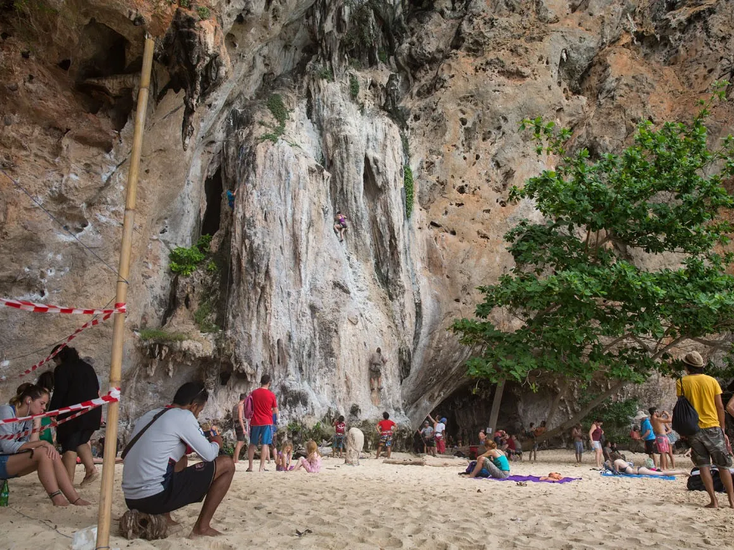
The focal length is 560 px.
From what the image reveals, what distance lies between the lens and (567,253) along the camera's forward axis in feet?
39.6

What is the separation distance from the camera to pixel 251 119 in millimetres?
15441

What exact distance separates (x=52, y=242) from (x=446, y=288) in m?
10.4

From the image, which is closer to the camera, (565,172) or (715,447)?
(715,447)

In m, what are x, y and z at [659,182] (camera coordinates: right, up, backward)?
(6.01, 1.90, -11.32)

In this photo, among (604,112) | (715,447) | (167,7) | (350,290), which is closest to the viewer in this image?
(715,447)

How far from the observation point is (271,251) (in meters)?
13.4

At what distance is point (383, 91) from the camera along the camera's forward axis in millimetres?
18039

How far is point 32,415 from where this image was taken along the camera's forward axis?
14.8 ft

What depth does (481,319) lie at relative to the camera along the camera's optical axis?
651 inches

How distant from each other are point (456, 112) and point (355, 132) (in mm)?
4161

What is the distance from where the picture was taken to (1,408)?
4.52 m

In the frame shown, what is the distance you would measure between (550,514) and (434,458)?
7891mm

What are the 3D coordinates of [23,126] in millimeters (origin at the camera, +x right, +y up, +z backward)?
(-6097, 2637, -10079)

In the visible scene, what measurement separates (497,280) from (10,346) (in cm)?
1233

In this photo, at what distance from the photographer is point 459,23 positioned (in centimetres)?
1967

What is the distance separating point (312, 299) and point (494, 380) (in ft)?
16.4

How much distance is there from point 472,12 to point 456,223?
7.82 metres

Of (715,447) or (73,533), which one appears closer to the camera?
(73,533)

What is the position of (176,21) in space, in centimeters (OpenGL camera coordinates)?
(-319, 426, -945)

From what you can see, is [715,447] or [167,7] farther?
[167,7]

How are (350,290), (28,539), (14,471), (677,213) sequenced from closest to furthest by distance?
1. (28,539)
2. (14,471)
3. (677,213)
4. (350,290)

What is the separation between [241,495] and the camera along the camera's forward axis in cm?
552
